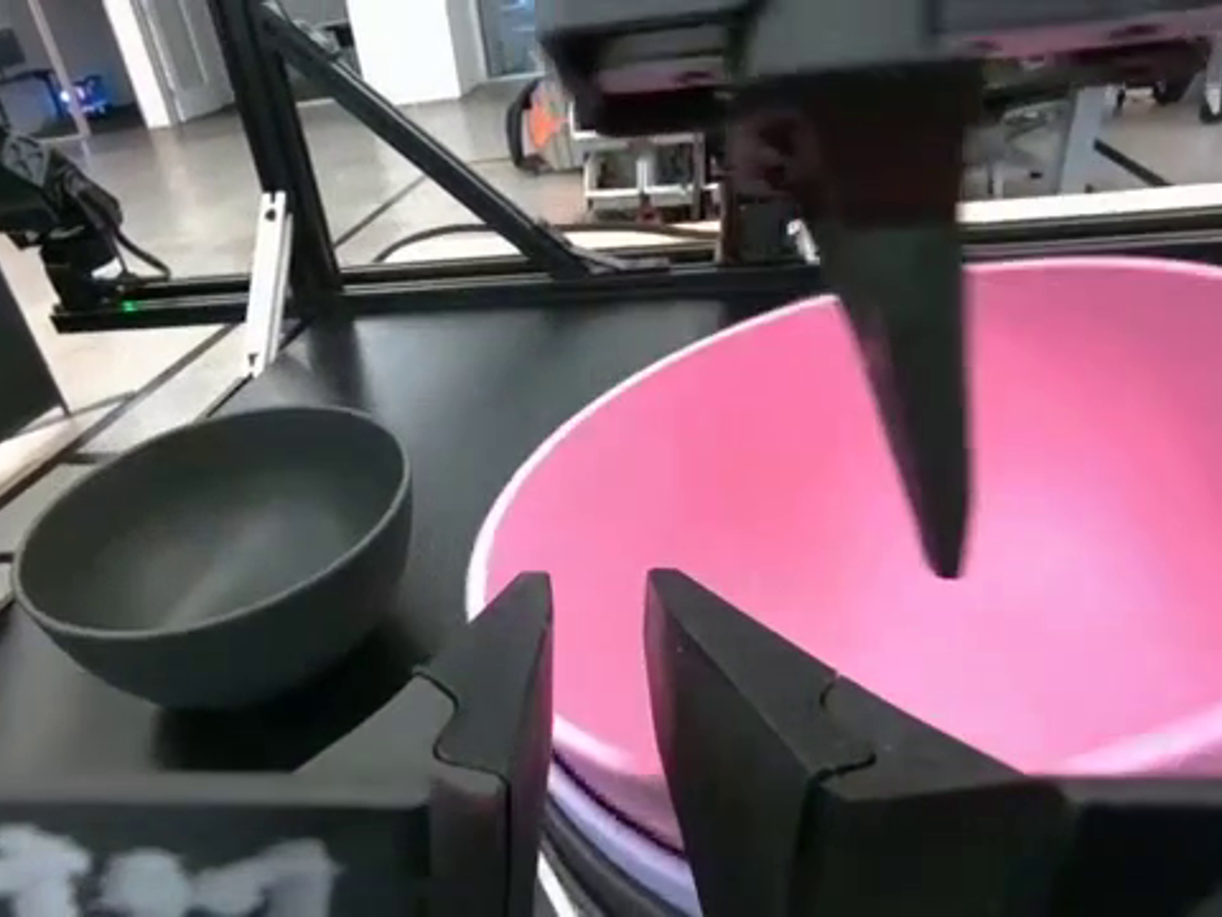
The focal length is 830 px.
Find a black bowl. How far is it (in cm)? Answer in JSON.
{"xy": [212, 564], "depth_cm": 36.5}
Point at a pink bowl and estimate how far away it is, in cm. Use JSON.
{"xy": [1116, 653], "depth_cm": 16.6}
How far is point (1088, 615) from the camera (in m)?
0.17
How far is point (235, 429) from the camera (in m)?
0.37
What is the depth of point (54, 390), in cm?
266.1
